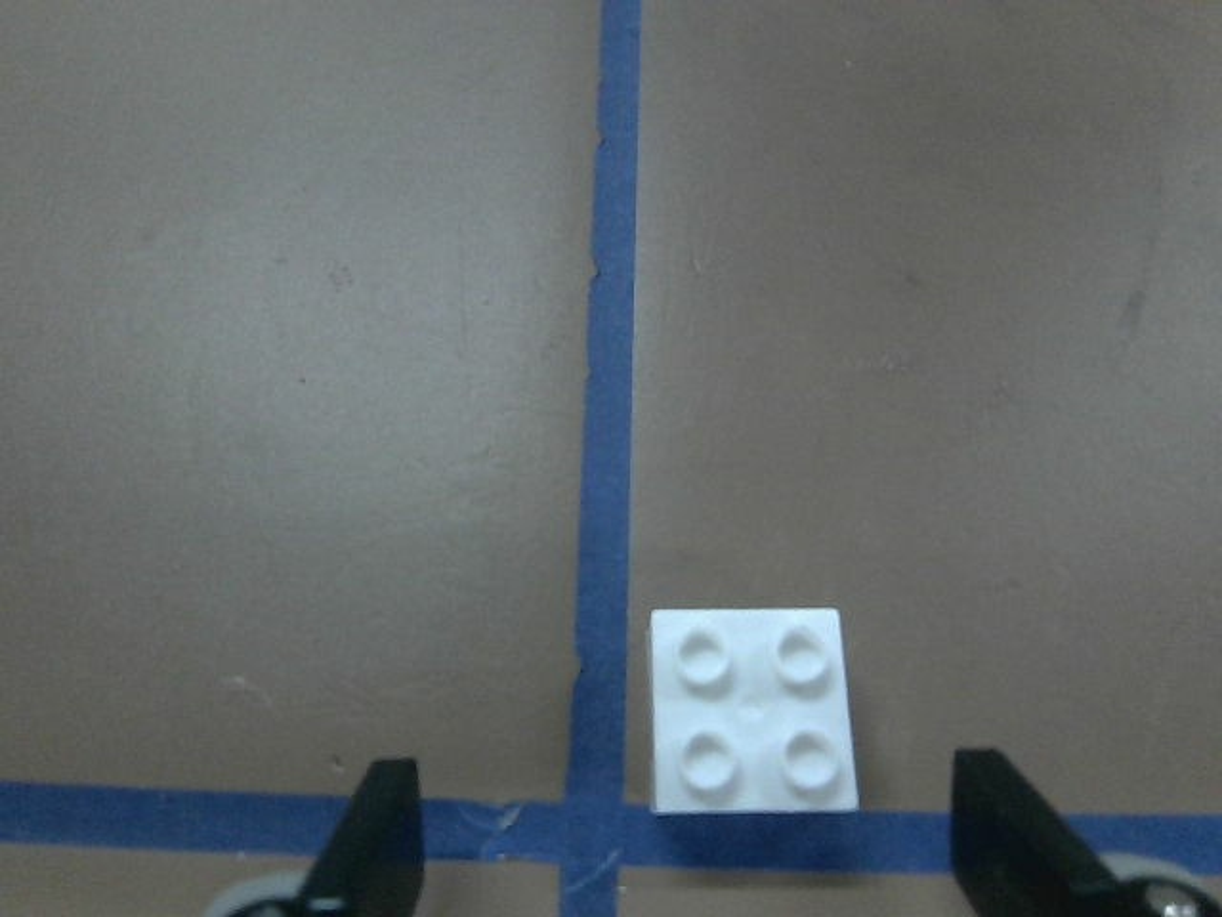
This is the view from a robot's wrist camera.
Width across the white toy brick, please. roughly 0.031 m
